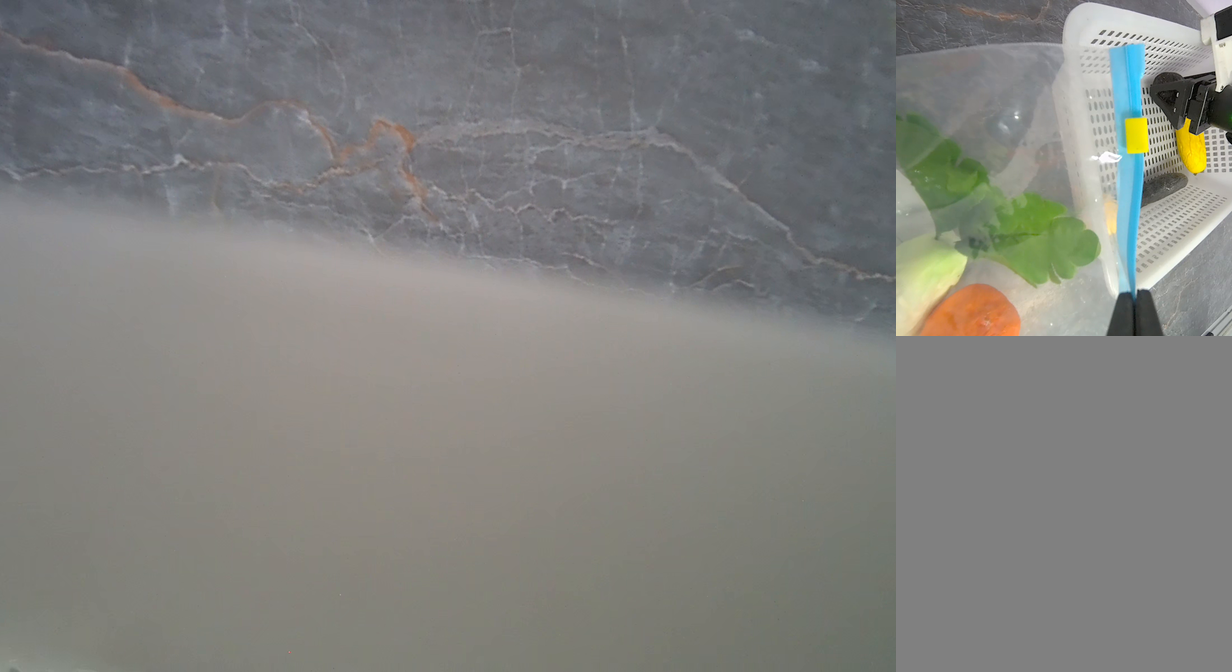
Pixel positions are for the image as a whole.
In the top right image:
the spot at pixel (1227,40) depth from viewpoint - 256 millimeters
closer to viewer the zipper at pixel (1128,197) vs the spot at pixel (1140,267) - the zipper at pixel (1128,197)
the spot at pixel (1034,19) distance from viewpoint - 288 millimeters
